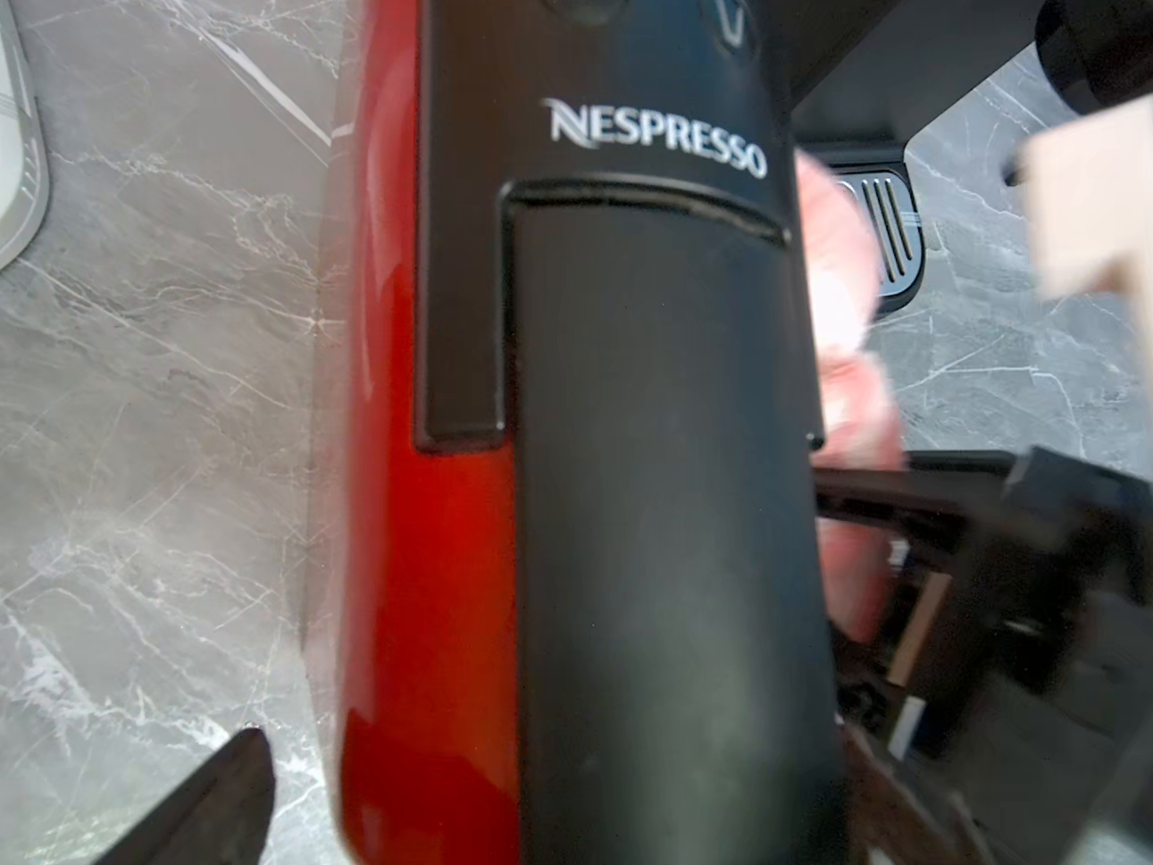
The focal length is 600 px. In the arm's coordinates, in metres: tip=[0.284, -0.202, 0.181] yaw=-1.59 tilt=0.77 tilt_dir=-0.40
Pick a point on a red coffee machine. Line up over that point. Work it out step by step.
Red coffee machine: pixel (592, 794)
Where the gripper would land: (553, 758)
Offset right in the image ≈ -0.005 m (as if seen from straight overhead; perspective puts the point's pixel right of the landing spot)
Offset up in the image ≈ 0.004 m
Image right, in the arm's axes = (cos(yaw), sin(yaw)) = (cos(-1.59), sin(-1.59)) = (-0.019, -1.000)
Image up, in the arm's axes = (-sin(yaw), cos(yaw)) = (1.000, -0.019)
Move = offset right * image right + offset up * image up = -0.005 * (-0.019, -1.000) + 0.004 * (1.000, -0.019) = (0.004, 0.005) m
Target = tip + move = (0.284, -0.202) + (0.004, 0.005) = (0.288, -0.197) m
Length of the move = sqrt(0.004^2 + 0.005^2) = 0.006 m
Lined up already (within 0.02 m)? 0.006 < 0.02, so yes
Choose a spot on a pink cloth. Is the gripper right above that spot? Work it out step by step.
Pink cloth: pixel (842, 251)
Where the gripper would land: (553, 758)
Offset right in the image ≈ 0.084 m
Offset up in the image ≈ 0.103 m
Image right, in the arm's axes = (cos(yaw), sin(yaw)) = (cos(-1.59), sin(-1.59)) = (-0.019, -1.000)
Image up, in the arm's axes = (-sin(yaw), cos(yaw)) = (1.000, -0.019)
Move = offset right * image right + offset up * image up = 0.084 * (-0.019, -1.000) + 0.103 * (1.000, -0.019) = (0.101, -0.086) m
Target = tip + move = (0.284, -0.202) + (0.101, -0.086) = (0.385, -0.288) m
Length of the move = sqrt(0.101^2 + (-0.086)^2) = 0.133 m
Lined up (within 0.02 m)? 0.133 >= 0.02, so no
